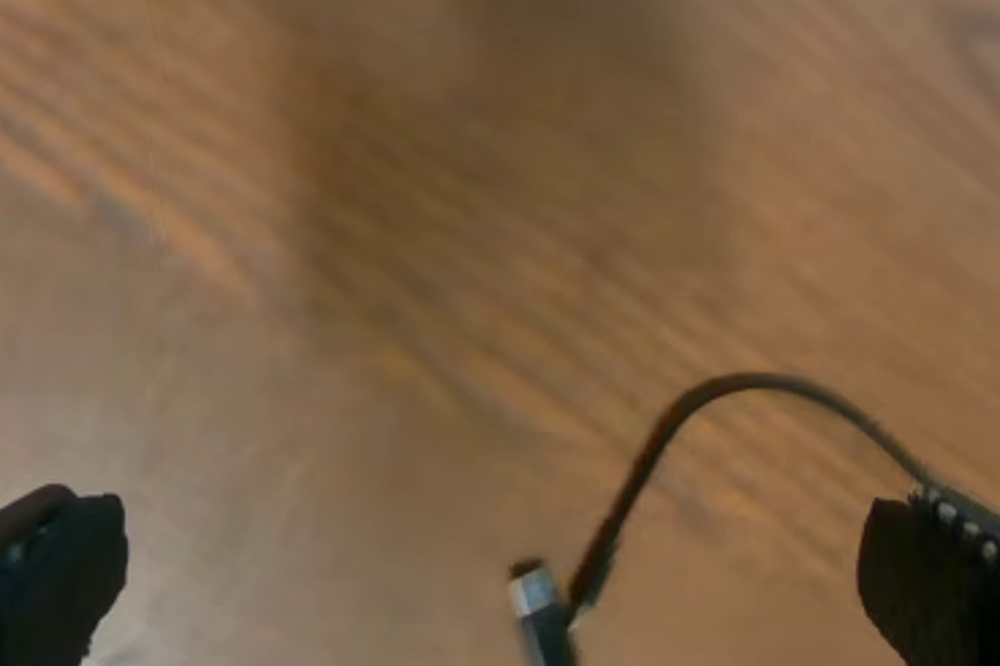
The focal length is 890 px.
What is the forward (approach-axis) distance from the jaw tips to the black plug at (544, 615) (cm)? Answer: Approximately 13.5 cm.
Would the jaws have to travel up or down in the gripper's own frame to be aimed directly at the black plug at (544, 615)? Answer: Down.
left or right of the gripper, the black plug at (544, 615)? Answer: Right.
